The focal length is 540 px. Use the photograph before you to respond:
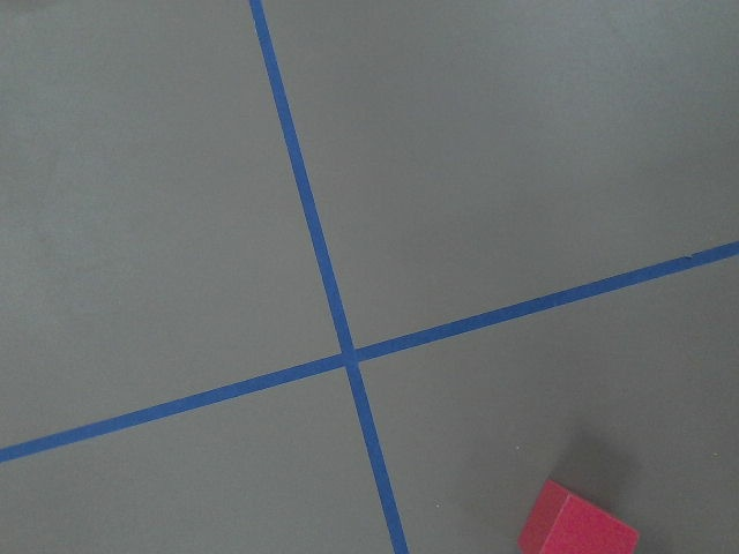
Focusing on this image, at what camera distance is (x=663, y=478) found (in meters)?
0.383

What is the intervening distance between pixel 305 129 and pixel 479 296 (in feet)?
0.638

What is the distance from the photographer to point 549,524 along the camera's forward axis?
343 millimetres

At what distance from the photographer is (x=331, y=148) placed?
435 millimetres

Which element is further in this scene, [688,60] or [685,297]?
[688,60]

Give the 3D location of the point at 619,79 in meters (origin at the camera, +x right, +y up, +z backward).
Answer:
(0.202, 0.162, -0.433)

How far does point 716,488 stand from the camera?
0.380 meters

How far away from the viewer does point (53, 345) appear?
0.419 m

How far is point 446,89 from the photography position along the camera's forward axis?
1.438 feet

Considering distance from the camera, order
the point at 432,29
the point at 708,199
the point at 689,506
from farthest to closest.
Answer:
the point at 432,29, the point at 708,199, the point at 689,506

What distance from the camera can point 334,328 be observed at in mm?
411

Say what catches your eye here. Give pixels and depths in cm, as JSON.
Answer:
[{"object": "red block", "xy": [576, 525], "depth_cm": 33.4}]

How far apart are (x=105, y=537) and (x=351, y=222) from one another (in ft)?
0.980

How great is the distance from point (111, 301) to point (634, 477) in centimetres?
41.5

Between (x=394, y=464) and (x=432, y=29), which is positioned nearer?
(x=394, y=464)

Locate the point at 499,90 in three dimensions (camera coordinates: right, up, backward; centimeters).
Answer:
(10.6, 15.4, -43.6)

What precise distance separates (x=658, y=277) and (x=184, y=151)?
0.387m

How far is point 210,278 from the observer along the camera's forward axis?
42.2 centimetres
